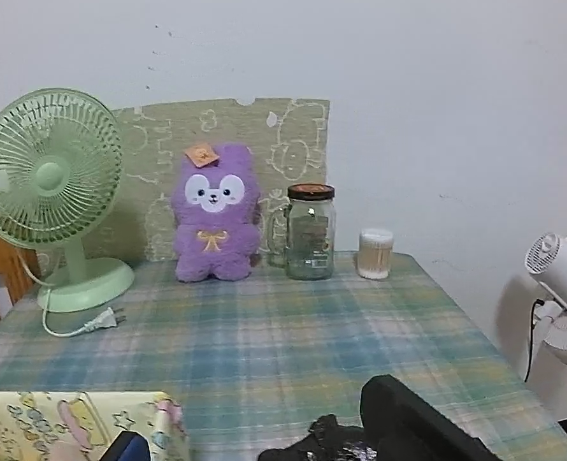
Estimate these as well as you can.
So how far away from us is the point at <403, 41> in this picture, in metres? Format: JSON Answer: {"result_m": 0.622}
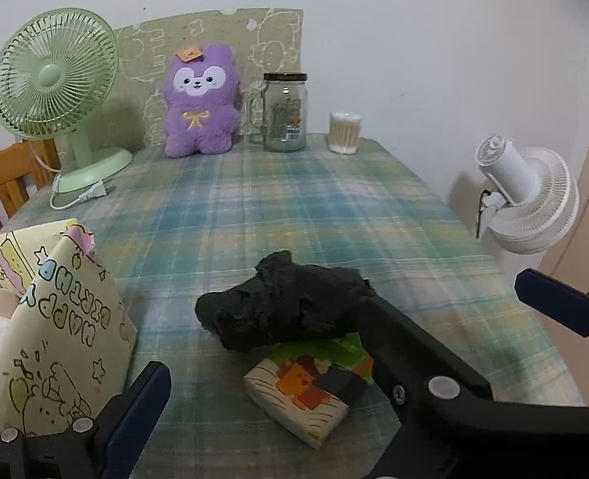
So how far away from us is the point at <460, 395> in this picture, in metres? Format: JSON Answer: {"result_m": 0.043}
